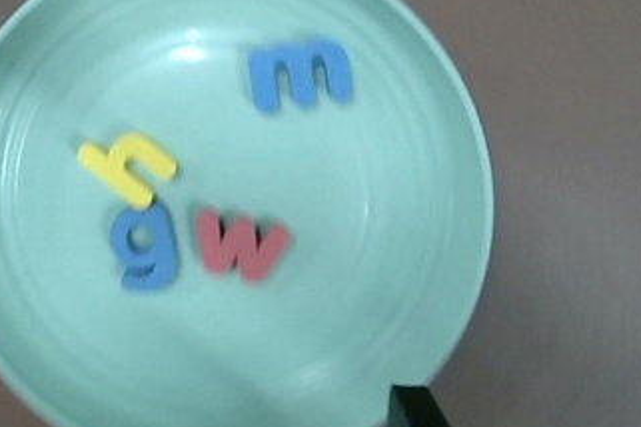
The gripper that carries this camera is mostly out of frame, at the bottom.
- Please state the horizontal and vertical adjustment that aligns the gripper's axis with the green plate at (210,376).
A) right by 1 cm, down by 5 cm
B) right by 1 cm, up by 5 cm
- A
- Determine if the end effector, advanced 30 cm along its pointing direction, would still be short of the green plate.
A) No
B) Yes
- A
